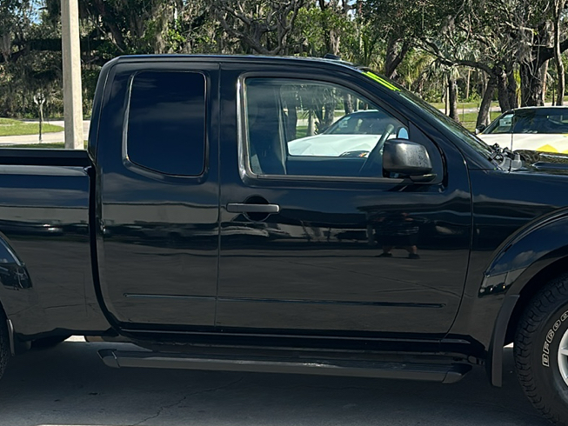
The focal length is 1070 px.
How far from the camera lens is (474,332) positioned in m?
5.30

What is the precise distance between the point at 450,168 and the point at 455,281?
0.56m

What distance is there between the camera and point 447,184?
528cm

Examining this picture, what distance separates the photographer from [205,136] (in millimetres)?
5455

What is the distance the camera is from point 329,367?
5.26 metres

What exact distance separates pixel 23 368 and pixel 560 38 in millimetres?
33646

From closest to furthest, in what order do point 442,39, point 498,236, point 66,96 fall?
1. point 498,236
2. point 66,96
3. point 442,39

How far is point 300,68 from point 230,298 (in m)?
1.24

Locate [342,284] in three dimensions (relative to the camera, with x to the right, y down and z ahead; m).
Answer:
(0.29, 0.36, 5.33)

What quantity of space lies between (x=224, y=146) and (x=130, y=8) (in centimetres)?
3311

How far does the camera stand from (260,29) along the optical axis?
32892 mm

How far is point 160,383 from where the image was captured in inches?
250

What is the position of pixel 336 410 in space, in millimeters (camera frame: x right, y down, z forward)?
(283, 1077, 5783)

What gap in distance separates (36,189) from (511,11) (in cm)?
2635

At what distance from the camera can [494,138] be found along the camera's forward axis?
17236 millimetres

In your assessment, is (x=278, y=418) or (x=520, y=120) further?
(x=520, y=120)

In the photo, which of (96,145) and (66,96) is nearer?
(96,145)

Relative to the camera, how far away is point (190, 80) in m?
5.57

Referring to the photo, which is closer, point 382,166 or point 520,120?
point 382,166

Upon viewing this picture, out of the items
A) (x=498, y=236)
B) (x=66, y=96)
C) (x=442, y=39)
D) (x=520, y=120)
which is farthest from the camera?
(x=442, y=39)

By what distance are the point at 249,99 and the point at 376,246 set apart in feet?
3.30

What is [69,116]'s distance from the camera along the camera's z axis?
1464 centimetres

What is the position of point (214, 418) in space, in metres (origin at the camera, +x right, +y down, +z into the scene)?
(-0.37, 1.10, 5.64)
